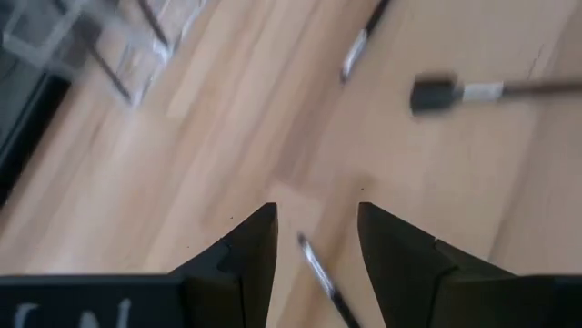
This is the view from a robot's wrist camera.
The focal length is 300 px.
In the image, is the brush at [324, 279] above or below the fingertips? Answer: below
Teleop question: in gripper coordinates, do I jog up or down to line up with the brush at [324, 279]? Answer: down
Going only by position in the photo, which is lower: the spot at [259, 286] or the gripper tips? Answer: the spot at [259, 286]
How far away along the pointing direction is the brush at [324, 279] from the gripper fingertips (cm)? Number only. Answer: 5.0
